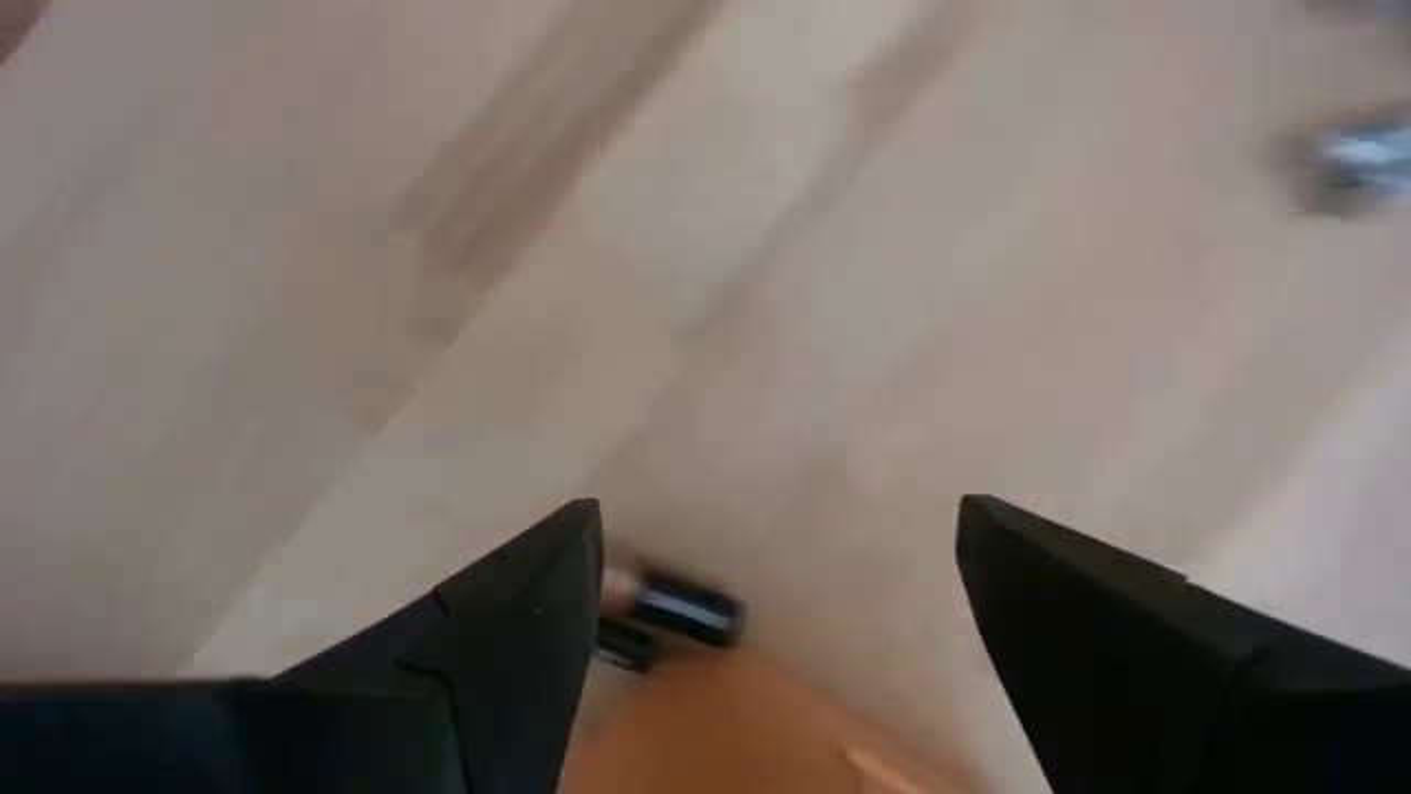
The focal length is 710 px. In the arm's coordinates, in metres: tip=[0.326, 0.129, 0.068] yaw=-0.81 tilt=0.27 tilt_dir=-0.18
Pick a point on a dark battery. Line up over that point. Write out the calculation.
Dark battery: pixel (675, 605)
Where the gripper would land: (685, 416)
Offset right in the image ~ -0.003 m
Offset up in the image ~ -0.050 m
Image right, in the arm's axes = (cos(yaw), sin(yaw)) = (cos(-0.81), sin(-0.81)) = (0.689, -0.724)
Image up, in the arm's axes = (-sin(yaw), cos(yaw)) = (0.724, 0.689)
Move = offset right * image right + offset up * image up = -0.003 * (0.689, -0.724) + (-0.050) * (0.724, 0.689) = (-0.038, -0.032) m
New position = tip + move = (0.326, 0.129) + (-0.038, -0.032) = (0.288, 0.097) m
Distance to move = sqrt((-0.038)**2 + (-0.032)**2) = 0.050 m
Already lined up (within 0.02 m)? 0.050 >= 0.02, so no
